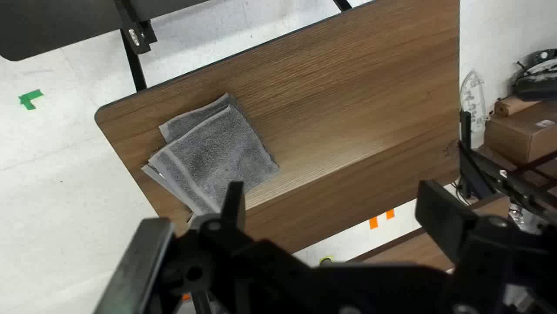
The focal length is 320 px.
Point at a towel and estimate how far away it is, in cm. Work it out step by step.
Pixel: (215, 154)
Opposite edges: (163, 186), (252, 128)
Apparent span = √((252 − 163)² + (186 − 128)²) = 106 px
True span ≈ 18.5 cm
Distance from the camera = focal length × true span ÷ apparent span = 320 × 18.5 ÷ 106 = 55.8 cm
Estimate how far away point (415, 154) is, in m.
0.672
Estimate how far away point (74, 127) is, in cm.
109.5
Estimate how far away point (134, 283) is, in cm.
8.6
